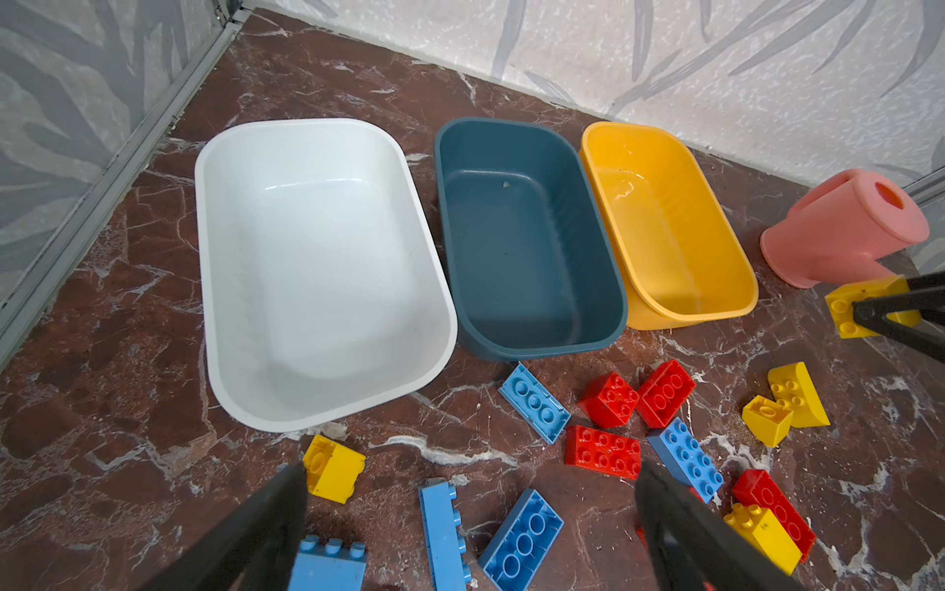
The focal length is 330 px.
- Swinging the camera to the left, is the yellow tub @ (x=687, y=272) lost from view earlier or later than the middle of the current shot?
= earlier
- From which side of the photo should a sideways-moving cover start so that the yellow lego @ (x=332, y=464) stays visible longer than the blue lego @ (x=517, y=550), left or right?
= right
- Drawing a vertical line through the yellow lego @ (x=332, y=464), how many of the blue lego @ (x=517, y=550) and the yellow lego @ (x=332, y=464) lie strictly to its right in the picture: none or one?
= one
